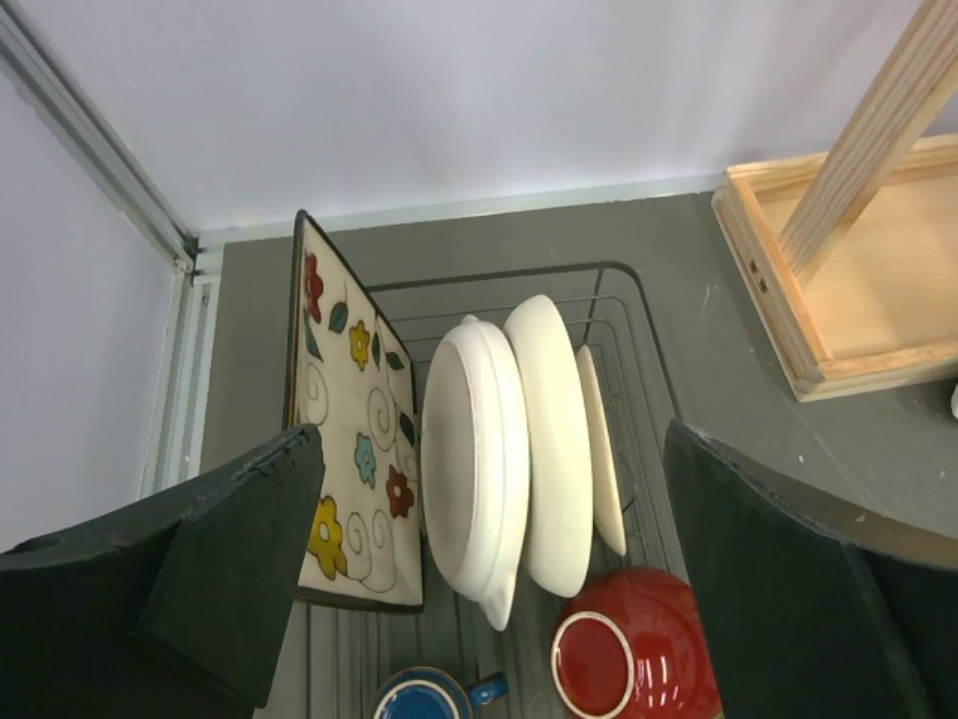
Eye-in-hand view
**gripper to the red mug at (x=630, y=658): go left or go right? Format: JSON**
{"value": "right"}

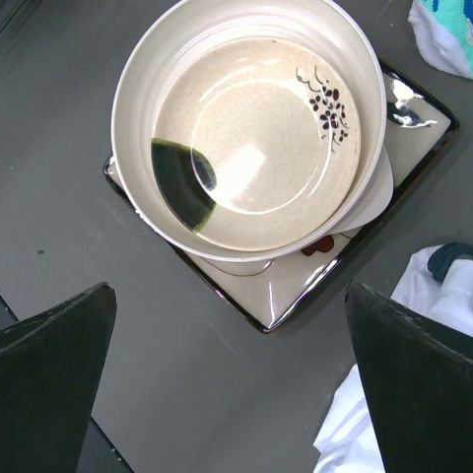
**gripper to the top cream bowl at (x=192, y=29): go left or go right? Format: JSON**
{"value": "left"}

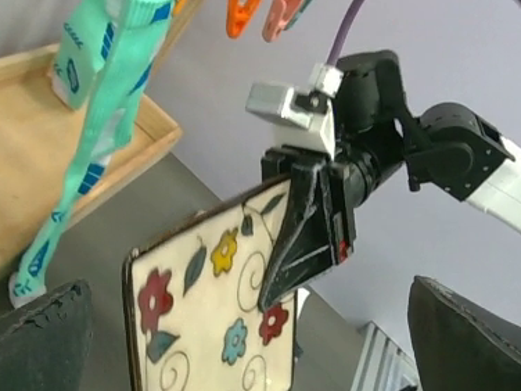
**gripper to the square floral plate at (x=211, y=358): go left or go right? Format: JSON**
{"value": "left"}

